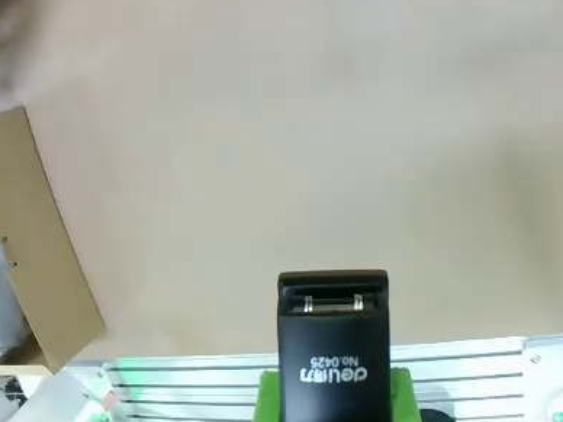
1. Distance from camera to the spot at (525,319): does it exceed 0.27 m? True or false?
True
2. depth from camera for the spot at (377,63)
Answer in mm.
339 mm
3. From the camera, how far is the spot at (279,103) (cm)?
37.3 cm
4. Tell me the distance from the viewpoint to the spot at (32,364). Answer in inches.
17.6 in
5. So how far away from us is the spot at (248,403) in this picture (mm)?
669 mm
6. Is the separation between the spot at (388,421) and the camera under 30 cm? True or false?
True
